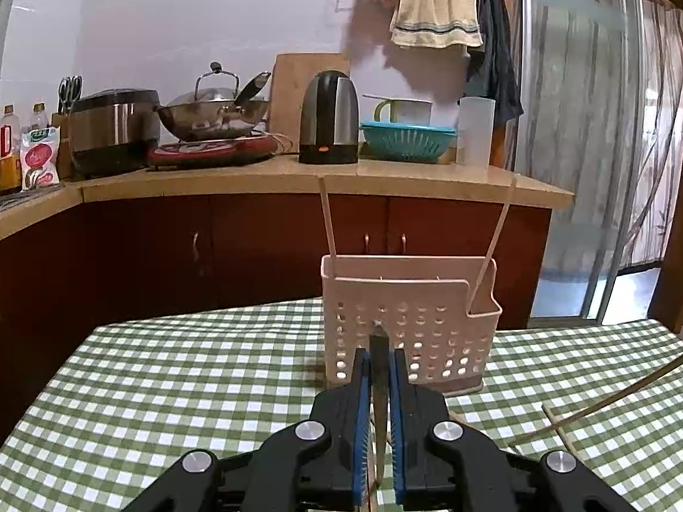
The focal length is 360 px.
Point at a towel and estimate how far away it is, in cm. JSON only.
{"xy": [434, 13], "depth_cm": 95.2}
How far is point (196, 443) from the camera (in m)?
0.293
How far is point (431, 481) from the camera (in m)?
0.063
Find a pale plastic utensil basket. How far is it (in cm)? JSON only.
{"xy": [417, 296], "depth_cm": 33.5}
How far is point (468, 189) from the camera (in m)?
0.692
